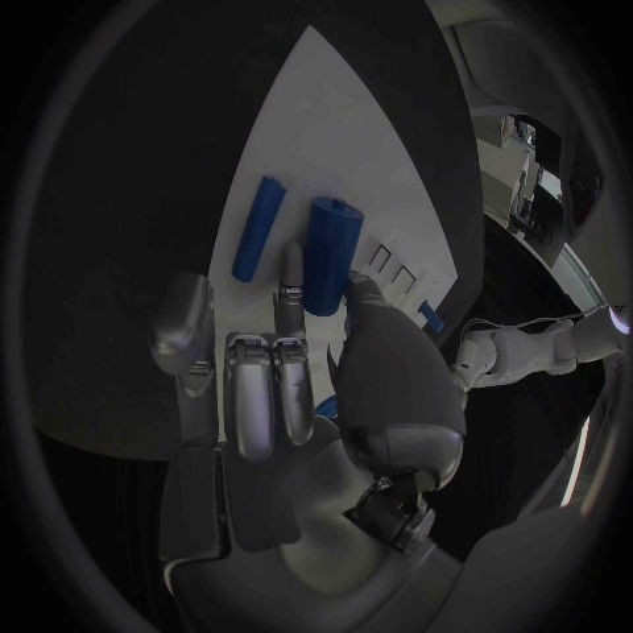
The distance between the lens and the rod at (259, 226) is 3 inches.
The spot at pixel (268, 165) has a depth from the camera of 3 inches.
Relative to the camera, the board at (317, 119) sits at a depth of 3 inches.
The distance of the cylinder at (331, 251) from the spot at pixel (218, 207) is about 3 inches.
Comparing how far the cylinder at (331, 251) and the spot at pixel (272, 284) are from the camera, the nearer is the cylinder at (331, 251).
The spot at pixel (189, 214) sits 3 inches from the camera.
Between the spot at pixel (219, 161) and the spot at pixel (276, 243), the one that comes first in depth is the spot at pixel (219, 161).
